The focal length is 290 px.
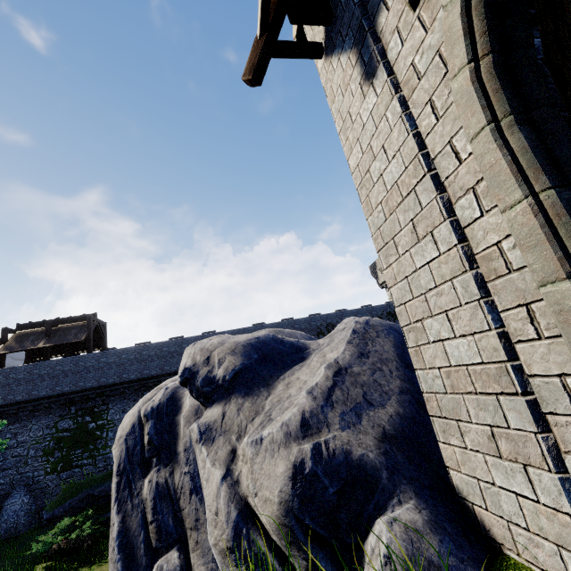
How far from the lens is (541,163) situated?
1191 mm

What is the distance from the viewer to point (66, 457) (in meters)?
20.0

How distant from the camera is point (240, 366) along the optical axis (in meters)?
3.79

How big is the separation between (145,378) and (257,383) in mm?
21920

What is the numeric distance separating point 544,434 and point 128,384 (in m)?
25.2

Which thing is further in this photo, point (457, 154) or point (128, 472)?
point (128, 472)

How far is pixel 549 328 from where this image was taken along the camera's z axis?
1.42m

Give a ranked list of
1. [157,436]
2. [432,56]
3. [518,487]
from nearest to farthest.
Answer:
[518,487] < [432,56] < [157,436]

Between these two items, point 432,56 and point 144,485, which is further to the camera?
point 144,485

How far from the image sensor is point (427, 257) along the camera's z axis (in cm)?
212

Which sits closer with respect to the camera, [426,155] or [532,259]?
[532,259]

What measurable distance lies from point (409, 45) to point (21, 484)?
2943 cm

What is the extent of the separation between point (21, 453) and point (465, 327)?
2866 cm

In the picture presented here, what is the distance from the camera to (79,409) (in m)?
21.0

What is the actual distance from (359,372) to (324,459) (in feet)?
4.15

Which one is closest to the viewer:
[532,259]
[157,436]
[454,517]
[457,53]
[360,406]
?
[532,259]

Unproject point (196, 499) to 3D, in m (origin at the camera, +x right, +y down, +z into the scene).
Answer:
(-1.14, 2.73, 3.65)

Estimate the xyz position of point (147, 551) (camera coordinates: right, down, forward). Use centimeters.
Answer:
(-171, 330, 353)

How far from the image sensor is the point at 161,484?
3971 mm

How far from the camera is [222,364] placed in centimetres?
381

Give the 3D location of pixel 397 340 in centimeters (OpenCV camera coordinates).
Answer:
(166, 81, 423)

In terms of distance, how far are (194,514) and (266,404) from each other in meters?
1.84

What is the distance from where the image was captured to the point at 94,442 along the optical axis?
2052cm
